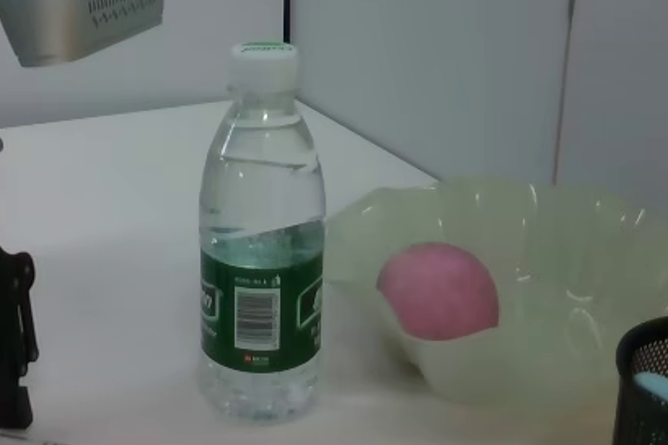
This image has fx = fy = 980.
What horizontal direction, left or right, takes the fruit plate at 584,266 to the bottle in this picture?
left
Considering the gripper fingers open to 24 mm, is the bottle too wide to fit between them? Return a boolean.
True
